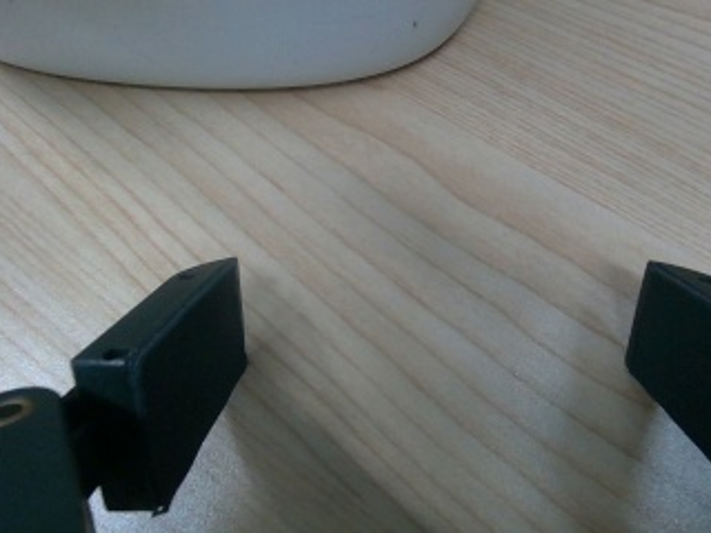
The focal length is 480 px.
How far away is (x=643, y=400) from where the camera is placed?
0.10 metres

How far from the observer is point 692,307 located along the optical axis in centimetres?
7.1

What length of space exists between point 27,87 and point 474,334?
0.15 metres

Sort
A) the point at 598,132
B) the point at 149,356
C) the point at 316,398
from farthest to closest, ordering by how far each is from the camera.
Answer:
the point at 598,132
the point at 316,398
the point at 149,356

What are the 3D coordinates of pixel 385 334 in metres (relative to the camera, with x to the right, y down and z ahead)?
(0.007, 0.015, 0.106)

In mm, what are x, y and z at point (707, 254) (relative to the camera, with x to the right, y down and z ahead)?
(84, -3, 109)

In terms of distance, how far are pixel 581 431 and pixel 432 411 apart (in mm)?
30

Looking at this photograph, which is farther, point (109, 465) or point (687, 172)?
point (687, 172)

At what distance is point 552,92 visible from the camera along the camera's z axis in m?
0.14

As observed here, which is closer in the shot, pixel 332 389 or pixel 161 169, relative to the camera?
pixel 332 389

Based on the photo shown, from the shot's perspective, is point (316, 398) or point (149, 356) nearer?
point (149, 356)

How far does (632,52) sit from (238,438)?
6.02 inches

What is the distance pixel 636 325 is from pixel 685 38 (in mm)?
113

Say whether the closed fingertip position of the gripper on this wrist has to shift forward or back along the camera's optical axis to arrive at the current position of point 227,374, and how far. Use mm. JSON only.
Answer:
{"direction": "back", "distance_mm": 25}

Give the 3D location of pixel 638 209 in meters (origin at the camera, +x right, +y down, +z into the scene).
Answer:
(0.071, -0.014, 0.116)

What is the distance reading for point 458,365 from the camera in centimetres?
10.1

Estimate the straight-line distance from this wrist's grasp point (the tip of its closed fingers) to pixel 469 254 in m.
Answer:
0.01

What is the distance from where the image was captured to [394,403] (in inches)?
3.88

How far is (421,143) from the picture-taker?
13.0 cm

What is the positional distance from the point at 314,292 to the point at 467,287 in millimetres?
35

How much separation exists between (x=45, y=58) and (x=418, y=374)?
131mm

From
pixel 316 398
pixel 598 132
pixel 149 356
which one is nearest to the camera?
pixel 149 356

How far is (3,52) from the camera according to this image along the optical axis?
139mm

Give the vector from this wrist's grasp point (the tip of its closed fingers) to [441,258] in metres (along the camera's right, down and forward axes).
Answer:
(0.004, -0.008, 0.002)

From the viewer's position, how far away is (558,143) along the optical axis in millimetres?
127

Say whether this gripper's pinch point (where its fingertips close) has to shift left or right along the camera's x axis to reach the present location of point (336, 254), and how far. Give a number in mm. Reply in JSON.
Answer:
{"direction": "left", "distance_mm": 21}

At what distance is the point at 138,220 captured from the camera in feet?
0.41
